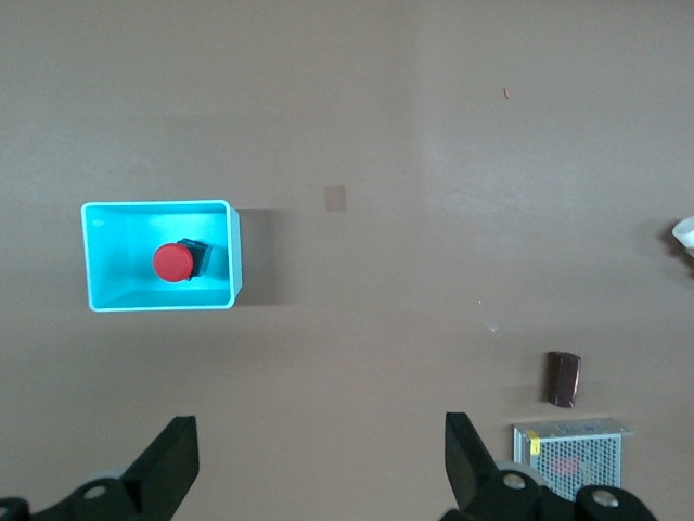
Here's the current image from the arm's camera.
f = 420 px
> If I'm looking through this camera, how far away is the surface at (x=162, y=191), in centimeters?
47.3 centimeters
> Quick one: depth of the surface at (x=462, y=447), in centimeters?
12.5 centimeters
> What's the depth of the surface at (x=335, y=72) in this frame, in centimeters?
46.7 centimeters
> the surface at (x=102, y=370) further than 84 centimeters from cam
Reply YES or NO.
NO
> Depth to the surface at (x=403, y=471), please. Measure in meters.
0.519 meters
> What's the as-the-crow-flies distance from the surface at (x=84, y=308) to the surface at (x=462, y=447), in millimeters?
494 millimeters
